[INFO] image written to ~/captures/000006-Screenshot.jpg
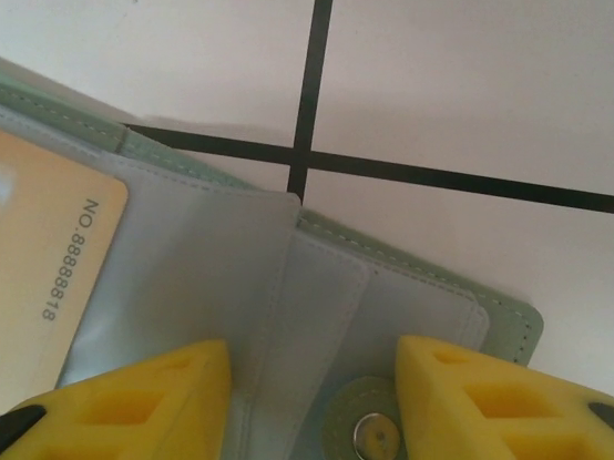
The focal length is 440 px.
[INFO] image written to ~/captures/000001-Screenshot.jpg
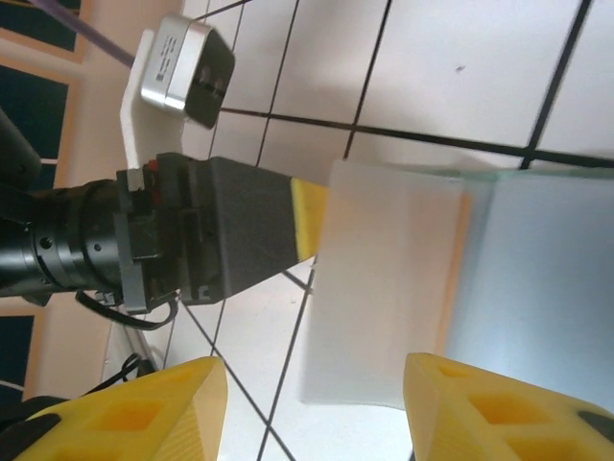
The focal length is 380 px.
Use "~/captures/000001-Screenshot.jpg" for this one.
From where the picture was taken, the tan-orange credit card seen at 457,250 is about 15.2 centimeters away.
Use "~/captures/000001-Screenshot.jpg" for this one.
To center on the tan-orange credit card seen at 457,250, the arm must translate right.
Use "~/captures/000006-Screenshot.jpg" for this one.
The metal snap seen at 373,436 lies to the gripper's right.
